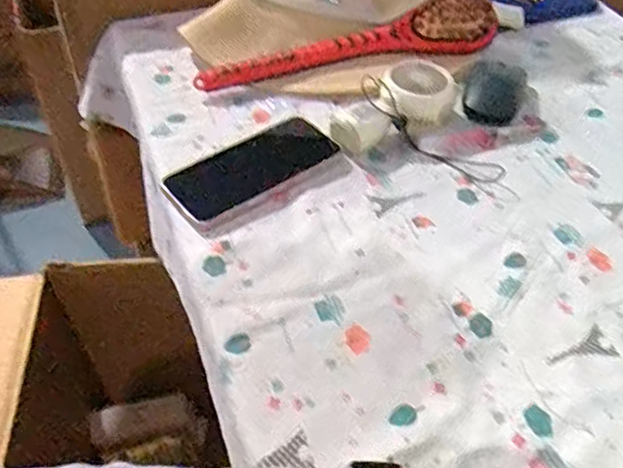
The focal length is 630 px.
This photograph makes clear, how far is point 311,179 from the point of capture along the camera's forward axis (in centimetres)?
56.0

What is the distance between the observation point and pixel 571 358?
0.437 meters

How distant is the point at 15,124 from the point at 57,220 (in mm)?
380

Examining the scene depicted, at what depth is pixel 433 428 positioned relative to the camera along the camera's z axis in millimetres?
398

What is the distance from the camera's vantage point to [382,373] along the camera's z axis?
425 millimetres

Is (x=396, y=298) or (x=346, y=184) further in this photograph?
(x=346, y=184)

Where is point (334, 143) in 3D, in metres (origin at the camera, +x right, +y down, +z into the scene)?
(0.021, -0.083, 0.579)

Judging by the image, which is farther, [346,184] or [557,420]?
[346,184]

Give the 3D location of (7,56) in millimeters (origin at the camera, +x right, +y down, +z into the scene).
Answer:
(-834, -486, 1729)

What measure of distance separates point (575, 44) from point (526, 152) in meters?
0.241

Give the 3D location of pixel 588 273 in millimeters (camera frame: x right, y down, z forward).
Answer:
(217, 31, 494)

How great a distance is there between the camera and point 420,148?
0.597m

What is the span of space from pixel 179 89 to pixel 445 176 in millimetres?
301

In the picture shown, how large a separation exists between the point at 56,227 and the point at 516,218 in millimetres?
1405

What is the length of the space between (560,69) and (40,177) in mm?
1522

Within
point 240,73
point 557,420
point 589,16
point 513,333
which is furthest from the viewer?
point 589,16

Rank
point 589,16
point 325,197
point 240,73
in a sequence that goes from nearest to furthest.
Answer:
1. point 325,197
2. point 240,73
3. point 589,16

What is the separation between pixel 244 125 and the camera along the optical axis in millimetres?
623

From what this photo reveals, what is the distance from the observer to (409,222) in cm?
53.0

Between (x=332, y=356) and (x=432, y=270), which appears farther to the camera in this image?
(x=432, y=270)

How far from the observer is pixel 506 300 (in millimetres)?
473

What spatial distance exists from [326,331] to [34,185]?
1.597 meters

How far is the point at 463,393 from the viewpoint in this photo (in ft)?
1.366
